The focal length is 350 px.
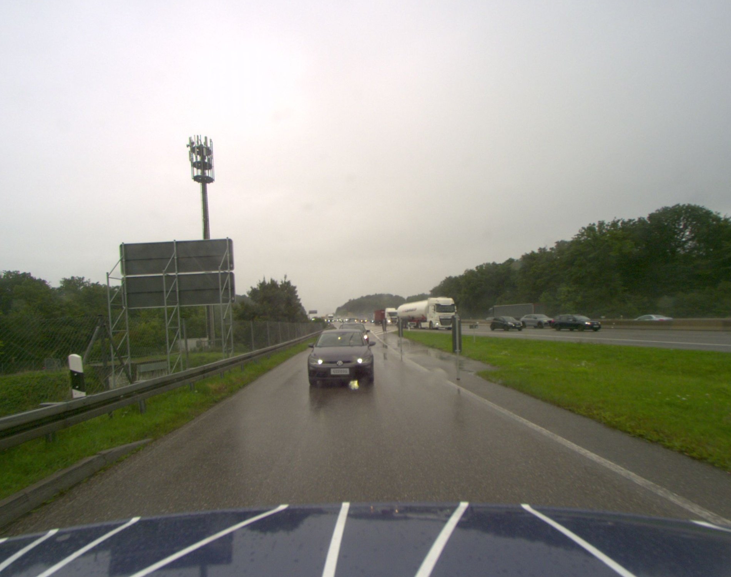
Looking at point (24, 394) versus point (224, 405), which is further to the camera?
point (224, 405)

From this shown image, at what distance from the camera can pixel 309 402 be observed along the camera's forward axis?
752 cm

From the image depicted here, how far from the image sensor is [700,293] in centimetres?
7622

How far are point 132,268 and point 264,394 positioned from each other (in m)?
9.53

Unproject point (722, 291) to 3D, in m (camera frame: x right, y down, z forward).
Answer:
(75.31, 1.00, 79.03)

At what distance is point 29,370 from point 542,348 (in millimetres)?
18277

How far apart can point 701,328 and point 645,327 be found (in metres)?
4.57

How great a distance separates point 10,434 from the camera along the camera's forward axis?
3.10 metres

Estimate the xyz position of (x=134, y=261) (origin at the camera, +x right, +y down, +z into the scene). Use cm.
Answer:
(-917, -105, 1353)

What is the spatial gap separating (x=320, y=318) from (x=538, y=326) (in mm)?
29068

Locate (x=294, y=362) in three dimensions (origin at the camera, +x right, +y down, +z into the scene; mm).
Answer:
(-3249, 3344, 15240)

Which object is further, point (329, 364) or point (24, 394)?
point (329, 364)

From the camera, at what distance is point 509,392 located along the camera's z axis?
790 cm

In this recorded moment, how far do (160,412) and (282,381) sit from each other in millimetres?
4350

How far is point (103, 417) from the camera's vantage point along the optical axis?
14.6 ft

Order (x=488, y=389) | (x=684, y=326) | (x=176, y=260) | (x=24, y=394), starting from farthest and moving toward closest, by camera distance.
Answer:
1. (x=684, y=326)
2. (x=176, y=260)
3. (x=488, y=389)
4. (x=24, y=394)

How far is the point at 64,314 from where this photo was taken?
7534cm

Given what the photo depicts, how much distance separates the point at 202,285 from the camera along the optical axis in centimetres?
1352

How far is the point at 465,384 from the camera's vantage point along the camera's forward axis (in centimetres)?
894

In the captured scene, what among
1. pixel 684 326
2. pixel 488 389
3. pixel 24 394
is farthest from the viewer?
pixel 684 326

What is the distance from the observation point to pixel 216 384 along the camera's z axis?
9.17 m

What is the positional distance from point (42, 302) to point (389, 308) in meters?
74.6

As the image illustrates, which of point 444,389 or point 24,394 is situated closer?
point 24,394
